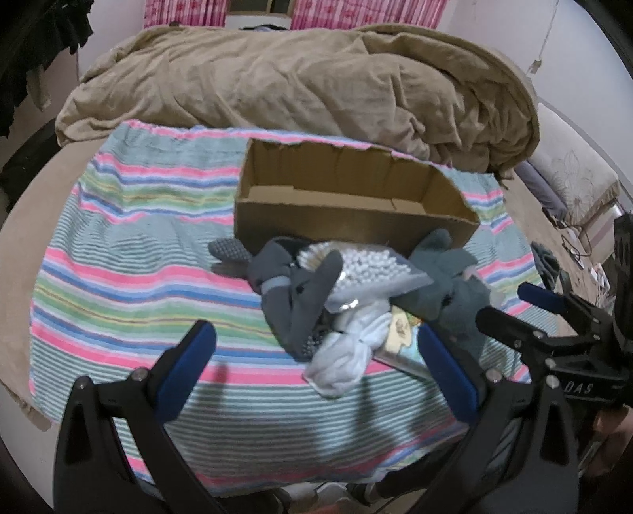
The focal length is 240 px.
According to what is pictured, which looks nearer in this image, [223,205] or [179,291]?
[179,291]

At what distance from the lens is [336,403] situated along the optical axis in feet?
0.515

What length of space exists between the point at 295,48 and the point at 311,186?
0.398m

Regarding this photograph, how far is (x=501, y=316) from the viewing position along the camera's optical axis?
114 mm

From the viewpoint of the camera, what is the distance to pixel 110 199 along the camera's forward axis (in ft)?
0.744

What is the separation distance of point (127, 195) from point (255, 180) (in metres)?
0.184

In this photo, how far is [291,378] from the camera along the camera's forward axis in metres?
0.163

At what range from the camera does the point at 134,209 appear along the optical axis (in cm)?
24.9

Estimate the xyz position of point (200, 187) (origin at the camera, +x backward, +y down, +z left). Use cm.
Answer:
(-28.6, -9.0, 15.2)

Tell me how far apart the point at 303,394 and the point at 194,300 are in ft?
0.367

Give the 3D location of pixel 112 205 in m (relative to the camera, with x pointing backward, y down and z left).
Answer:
(-0.230, -0.067, 0.266)

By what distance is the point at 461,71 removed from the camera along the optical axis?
32.7 centimetres

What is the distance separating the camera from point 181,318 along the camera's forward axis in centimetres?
16.6

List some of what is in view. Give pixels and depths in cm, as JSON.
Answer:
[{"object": "bunched tan duvet", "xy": [301, 83], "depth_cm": 35.0}, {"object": "striped towel", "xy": [131, 293], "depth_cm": 18.3}]

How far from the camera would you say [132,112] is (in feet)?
1.040

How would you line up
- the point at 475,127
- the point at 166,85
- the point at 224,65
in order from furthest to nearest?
the point at 475,127 > the point at 224,65 > the point at 166,85

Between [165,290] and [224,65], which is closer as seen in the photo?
[165,290]

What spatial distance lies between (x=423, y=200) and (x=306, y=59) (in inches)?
13.55
